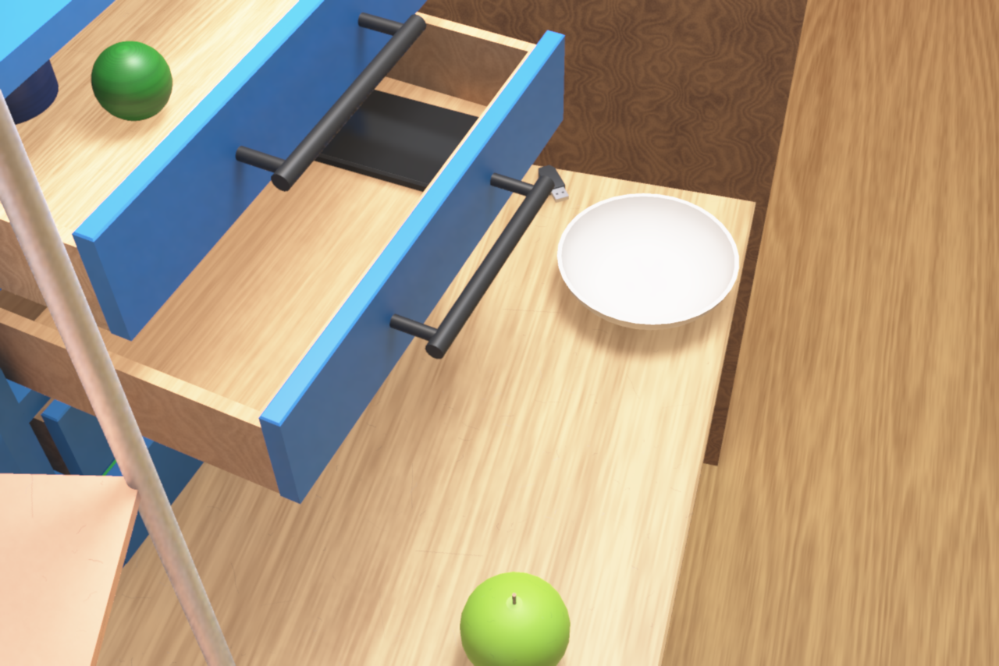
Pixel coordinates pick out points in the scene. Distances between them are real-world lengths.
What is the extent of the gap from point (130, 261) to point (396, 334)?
160 millimetres

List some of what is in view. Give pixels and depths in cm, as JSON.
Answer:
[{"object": "ball", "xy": [131, 80], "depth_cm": 66.5}]

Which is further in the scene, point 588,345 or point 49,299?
point 588,345

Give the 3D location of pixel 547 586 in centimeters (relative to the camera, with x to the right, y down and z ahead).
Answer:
(2.9, 15.5, 76.9)

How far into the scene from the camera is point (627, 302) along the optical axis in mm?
983

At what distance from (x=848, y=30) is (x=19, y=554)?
2.280 metres

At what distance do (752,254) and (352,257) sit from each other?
848mm

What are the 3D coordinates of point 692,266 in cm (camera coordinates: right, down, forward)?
(15.4, -5.3, 100.4)

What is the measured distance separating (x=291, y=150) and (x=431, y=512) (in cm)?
30.2

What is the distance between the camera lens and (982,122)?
7.590 ft

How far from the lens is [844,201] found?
218.8 centimetres

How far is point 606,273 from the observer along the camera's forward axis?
1.004 metres

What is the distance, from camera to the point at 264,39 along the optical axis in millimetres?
632

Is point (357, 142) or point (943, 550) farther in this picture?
point (943, 550)

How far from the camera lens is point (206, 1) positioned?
76.8 centimetres

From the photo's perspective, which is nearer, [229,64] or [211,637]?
[211,637]

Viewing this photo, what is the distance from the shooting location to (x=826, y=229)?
2145 mm

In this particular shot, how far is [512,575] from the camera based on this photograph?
0.771 meters
